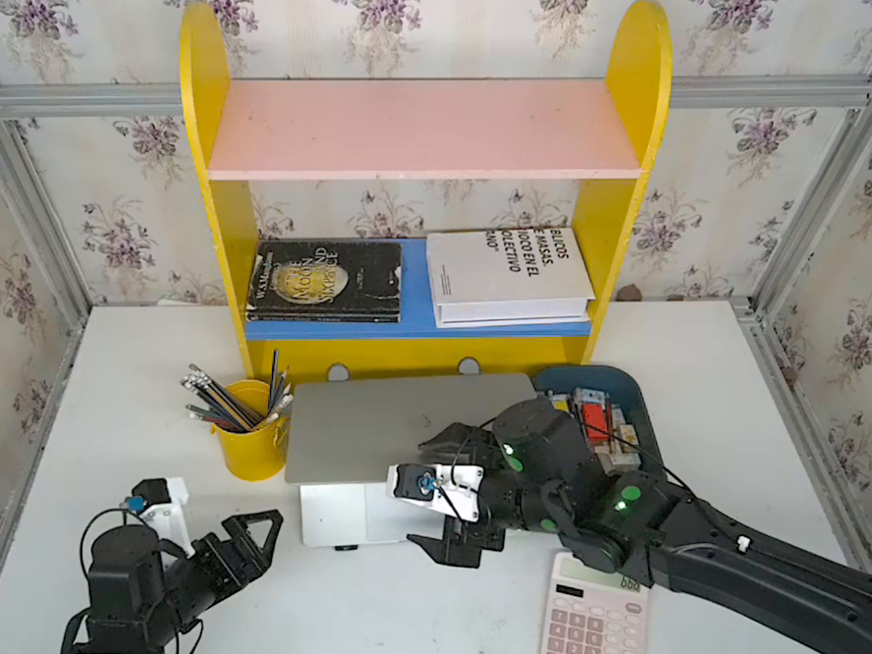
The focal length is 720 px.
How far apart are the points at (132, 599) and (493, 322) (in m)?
0.595
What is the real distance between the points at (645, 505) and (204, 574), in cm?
42.5
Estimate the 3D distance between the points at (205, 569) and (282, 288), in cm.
44.7
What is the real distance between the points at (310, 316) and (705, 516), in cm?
60.5
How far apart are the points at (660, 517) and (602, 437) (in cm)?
48.1
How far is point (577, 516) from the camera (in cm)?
60.2
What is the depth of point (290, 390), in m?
0.927
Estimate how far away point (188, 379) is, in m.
0.919
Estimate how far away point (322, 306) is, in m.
1.006
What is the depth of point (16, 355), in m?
1.088
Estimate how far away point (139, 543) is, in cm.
63.3
